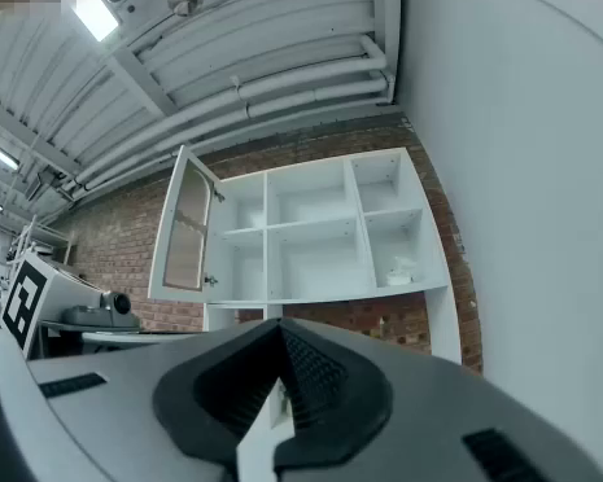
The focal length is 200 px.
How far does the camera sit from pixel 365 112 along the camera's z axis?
1.36m

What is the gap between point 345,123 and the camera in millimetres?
1365

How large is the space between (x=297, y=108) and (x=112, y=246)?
86.10 inches

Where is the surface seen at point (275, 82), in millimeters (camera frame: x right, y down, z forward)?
(-145, -995, 999)

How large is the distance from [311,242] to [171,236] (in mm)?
679

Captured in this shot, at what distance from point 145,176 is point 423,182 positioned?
2.54m

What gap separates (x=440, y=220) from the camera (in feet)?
3.37

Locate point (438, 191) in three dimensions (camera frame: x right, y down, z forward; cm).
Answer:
(86.4, -29.6, 108.1)

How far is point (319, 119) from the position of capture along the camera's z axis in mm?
1405

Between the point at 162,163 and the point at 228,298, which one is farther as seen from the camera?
the point at 162,163

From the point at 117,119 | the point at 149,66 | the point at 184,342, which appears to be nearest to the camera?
the point at 184,342

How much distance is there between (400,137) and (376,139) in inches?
6.88

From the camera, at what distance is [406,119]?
1281 mm

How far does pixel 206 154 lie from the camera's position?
1.55m

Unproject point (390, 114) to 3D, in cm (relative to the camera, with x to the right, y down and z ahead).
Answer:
(73.3, -98.7, 132.1)

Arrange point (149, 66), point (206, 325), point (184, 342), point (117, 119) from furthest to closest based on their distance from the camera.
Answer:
point (117, 119) → point (149, 66) → point (206, 325) → point (184, 342)

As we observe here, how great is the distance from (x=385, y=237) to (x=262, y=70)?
1.51 metres

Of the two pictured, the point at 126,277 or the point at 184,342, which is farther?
the point at 126,277

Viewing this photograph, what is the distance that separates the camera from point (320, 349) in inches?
3.28

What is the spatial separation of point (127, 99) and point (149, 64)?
17.60 inches

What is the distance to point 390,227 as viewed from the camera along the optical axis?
0.94 meters

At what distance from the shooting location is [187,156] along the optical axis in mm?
740

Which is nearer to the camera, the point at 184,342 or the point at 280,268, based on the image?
the point at 184,342
